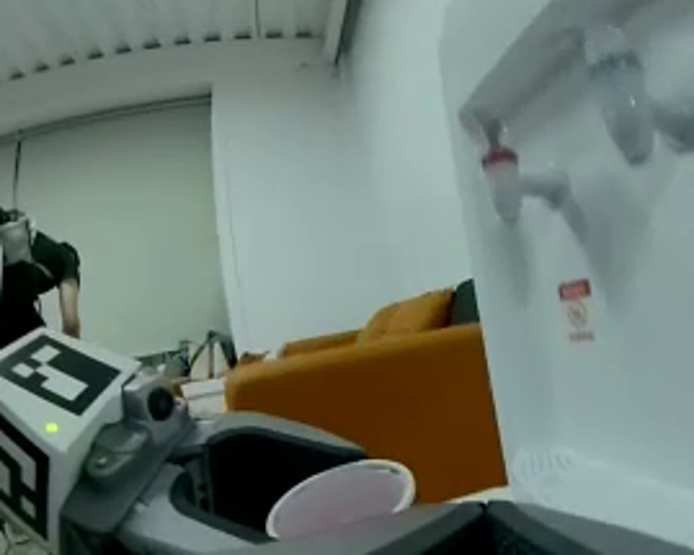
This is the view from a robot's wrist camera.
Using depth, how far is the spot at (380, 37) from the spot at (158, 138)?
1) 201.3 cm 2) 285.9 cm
1)
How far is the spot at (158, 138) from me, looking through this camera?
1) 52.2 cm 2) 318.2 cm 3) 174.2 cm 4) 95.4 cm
2)
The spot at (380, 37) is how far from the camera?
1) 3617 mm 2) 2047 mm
2)
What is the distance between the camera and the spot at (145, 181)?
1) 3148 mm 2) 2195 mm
1)
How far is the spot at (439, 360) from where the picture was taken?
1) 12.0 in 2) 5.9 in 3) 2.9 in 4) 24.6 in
4)
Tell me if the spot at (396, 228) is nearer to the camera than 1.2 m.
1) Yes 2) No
2)
